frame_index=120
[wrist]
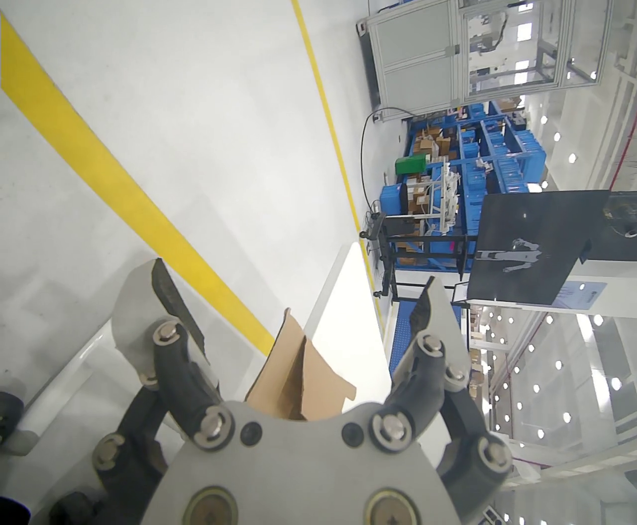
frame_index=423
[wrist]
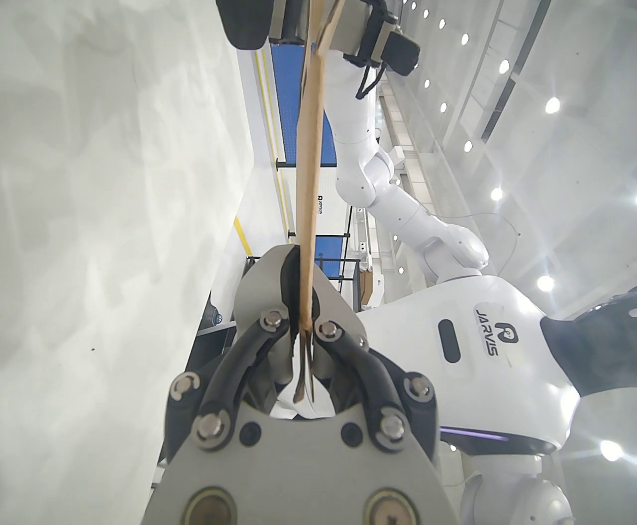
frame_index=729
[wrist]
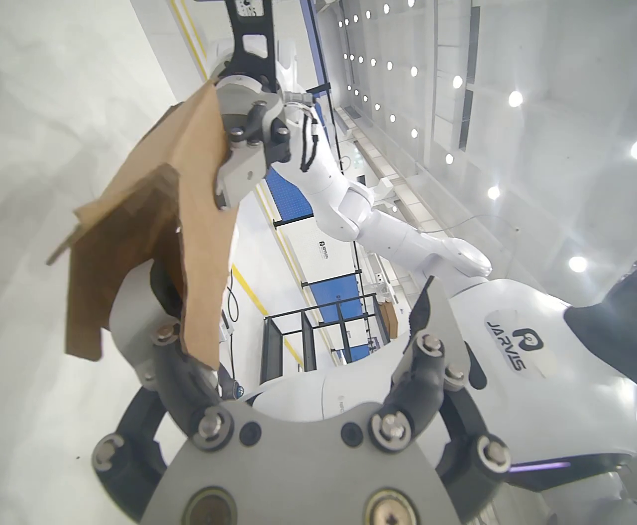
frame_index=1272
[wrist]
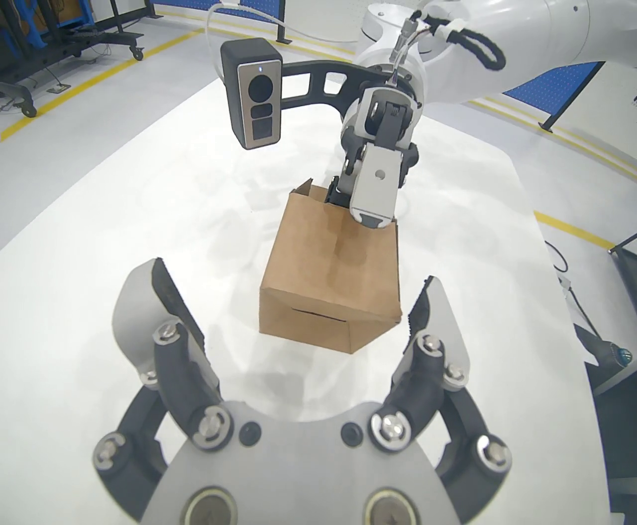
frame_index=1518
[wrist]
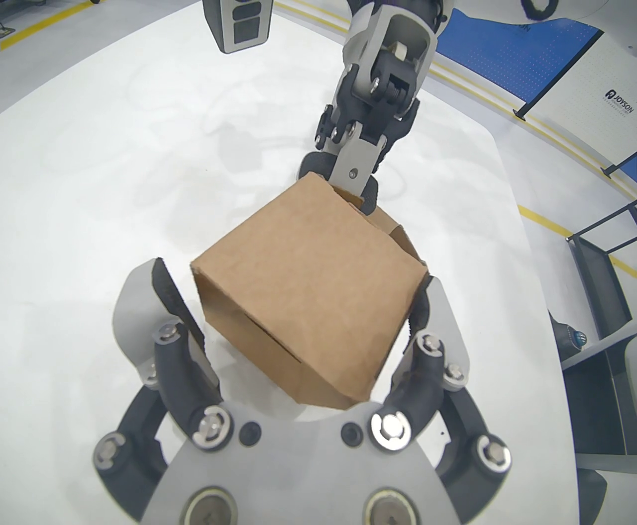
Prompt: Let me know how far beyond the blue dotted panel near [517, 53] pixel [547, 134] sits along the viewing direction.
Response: 0.38 metres

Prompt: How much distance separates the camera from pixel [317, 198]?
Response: 0.12 metres

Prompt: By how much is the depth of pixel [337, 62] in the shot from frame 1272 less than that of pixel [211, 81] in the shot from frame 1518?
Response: 0.08 metres

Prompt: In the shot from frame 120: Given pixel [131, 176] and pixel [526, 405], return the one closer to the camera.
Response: pixel [131, 176]

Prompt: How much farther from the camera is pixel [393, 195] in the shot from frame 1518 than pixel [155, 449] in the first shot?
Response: 0.20 metres

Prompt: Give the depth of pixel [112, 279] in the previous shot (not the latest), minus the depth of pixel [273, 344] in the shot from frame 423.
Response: 0.11 metres

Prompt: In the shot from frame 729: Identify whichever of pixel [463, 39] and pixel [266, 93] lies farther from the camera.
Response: pixel [463, 39]

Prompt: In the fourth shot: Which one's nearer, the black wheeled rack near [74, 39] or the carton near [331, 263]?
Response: the carton

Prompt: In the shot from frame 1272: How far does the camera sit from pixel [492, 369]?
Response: 0.21 metres

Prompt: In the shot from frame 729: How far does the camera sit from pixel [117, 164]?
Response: 0.30 metres

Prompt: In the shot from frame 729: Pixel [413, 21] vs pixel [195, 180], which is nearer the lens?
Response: pixel [195, 180]

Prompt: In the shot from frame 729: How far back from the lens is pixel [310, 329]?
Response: 2.26 metres

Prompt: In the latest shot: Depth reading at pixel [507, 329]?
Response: 0.23 metres

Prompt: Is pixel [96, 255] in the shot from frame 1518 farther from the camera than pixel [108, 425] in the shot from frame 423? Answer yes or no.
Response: no

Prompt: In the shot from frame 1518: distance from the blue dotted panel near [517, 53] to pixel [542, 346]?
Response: 3.21 metres

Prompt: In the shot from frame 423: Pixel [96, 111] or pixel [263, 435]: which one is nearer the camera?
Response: pixel [263, 435]

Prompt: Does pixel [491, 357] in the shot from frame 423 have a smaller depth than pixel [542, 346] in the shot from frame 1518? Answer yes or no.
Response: no

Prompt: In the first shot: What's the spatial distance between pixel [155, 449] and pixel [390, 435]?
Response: 0.07 metres

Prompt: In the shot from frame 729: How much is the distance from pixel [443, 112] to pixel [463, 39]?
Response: 1.19 metres

